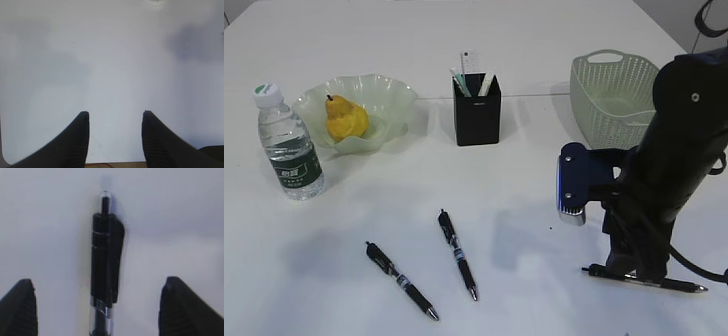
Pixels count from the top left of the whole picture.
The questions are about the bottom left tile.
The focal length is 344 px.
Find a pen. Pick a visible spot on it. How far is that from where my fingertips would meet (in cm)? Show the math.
Where the fingertips would meet: at (97, 288), depth ≈ 12.1 cm
Pen: at (105, 264), depth ≈ 16.9 cm
Ahead = object depth − fingertip depth = 16.9 − 12.1 = 4.8 cm
Right of the fingertips ≈ 0.3 cm
Down from the fingertips ≈ -0.1 cm
Total distance = √(ahead² + right² + down²) = √(4.8² + 0.3² + (-0.1)²) = 4.8 cm
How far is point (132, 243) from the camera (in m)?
0.18
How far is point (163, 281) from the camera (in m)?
0.18
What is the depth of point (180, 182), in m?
0.17
